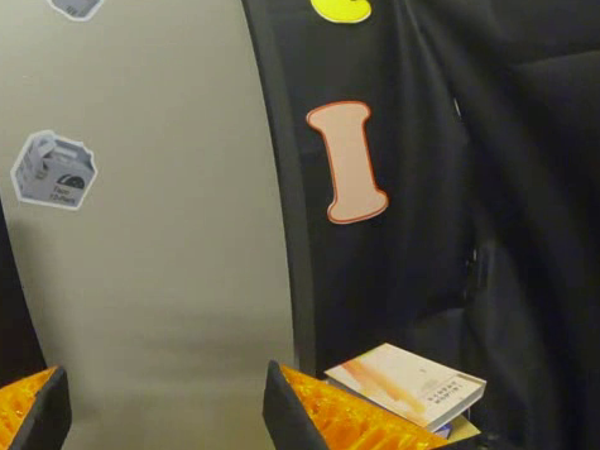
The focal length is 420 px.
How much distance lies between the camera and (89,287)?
247 millimetres

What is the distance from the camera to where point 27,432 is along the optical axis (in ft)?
0.259

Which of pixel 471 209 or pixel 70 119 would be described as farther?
pixel 471 209

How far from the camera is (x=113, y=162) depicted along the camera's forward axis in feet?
0.787

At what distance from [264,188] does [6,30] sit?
8.95 inches

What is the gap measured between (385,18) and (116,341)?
39.52 inches

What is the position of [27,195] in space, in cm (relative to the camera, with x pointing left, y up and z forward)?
(17.6, 2.1, 21.8)

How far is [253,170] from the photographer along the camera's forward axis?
28.0 cm

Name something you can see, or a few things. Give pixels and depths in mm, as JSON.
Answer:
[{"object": "book", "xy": [411, 384], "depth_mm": 647}]

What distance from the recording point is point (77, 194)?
0.765ft

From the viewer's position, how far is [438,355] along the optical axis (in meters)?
0.976

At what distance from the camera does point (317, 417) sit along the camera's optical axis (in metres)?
0.112

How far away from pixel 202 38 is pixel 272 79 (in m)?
0.060

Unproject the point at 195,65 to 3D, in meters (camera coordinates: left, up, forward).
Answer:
(0.066, 0.125, 0.251)

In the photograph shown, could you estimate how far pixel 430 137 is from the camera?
3.026ft

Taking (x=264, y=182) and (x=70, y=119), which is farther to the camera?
(x=264, y=182)

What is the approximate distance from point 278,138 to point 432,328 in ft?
2.867

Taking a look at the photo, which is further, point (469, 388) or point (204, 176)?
point (469, 388)
